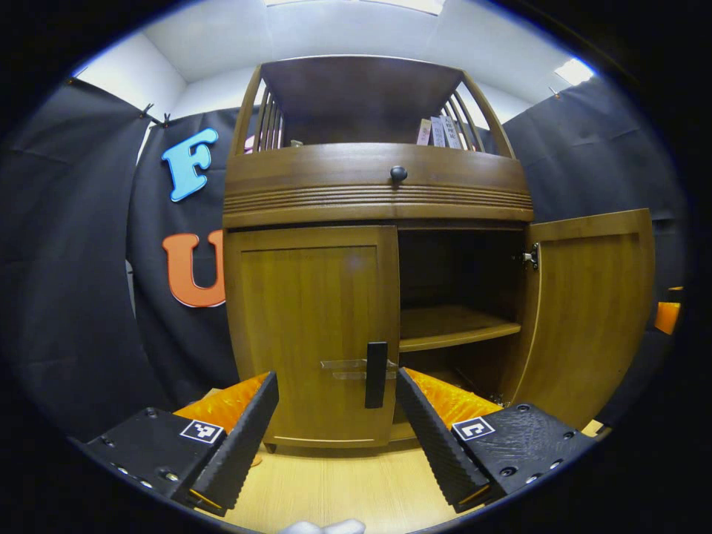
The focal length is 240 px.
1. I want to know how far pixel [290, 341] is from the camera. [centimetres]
Roughly 36.8 centimetres from the viewpoint.
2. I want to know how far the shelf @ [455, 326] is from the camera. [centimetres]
Roughly 44.4 centimetres from the viewpoint.
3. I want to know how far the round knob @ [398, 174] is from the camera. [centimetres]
Roughly 34.5 centimetres from the viewpoint.
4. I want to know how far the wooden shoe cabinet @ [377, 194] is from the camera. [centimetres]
Roughly 36.2 centimetres from the viewpoint.
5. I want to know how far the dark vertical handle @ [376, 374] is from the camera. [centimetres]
Roughly 34.2 centimetres from the viewpoint.
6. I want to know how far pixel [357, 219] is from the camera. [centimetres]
Roughly 36.1 centimetres from the viewpoint.
